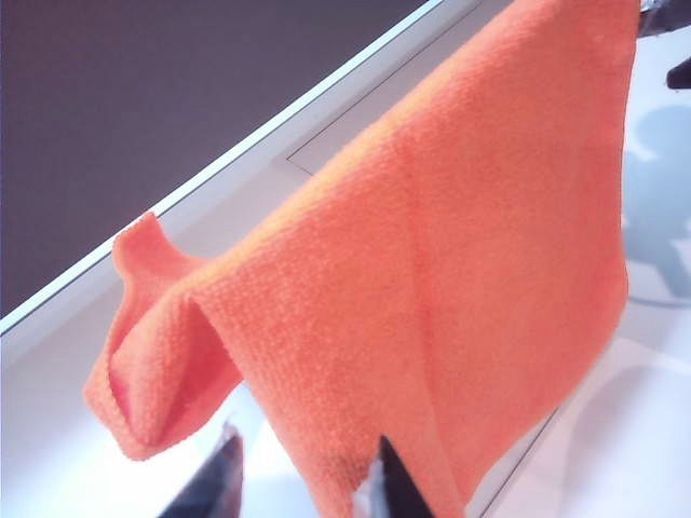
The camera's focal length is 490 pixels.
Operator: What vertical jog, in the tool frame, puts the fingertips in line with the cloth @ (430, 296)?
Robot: 2.2cm down.
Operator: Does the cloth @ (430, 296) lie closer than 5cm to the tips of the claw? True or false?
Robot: False.
